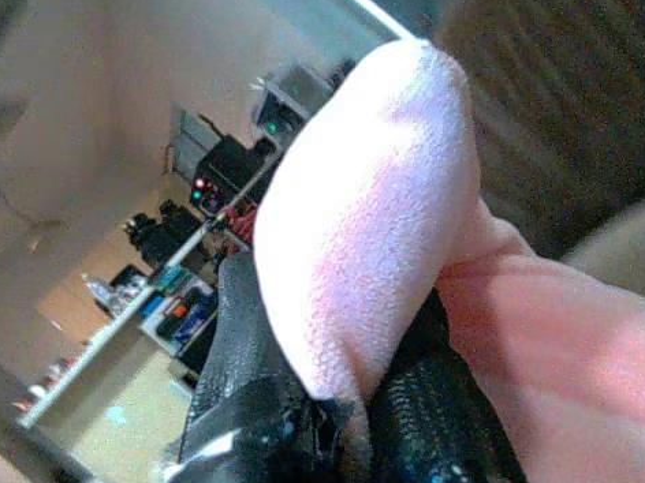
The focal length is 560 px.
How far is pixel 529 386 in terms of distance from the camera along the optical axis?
9.5 centimetres

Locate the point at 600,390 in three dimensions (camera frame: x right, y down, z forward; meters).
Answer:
(0.043, 0.023, 0.091)

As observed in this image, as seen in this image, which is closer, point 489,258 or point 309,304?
point 309,304

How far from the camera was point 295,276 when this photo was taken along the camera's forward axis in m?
0.06

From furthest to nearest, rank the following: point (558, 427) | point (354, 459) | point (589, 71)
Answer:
point (589, 71)
point (558, 427)
point (354, 459)

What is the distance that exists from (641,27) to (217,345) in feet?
2.00

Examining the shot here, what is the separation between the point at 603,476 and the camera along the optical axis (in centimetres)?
8.7

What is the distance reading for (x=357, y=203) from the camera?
0.208ft

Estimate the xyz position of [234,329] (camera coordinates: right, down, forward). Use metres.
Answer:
(-0.011, 0.011, 0.067)

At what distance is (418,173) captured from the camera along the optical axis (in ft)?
0.21

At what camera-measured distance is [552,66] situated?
63.8cm

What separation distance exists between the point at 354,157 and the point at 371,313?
1.8 centimetres

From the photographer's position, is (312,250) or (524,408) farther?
(524,408)

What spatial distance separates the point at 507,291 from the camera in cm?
10.1

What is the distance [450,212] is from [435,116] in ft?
0.04

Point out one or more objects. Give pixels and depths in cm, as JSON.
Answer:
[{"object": "pink fabric", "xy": [373, 218], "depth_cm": 6.3}]

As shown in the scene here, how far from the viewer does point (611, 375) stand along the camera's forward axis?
3.56 inches
